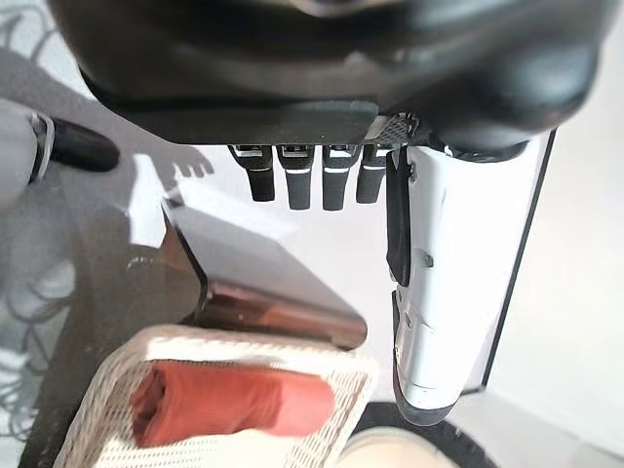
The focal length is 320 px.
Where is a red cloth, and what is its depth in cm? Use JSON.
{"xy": [229, 404], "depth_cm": 30.7}
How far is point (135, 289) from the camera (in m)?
0.596
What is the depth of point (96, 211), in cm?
54.5
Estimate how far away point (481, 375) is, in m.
1.499
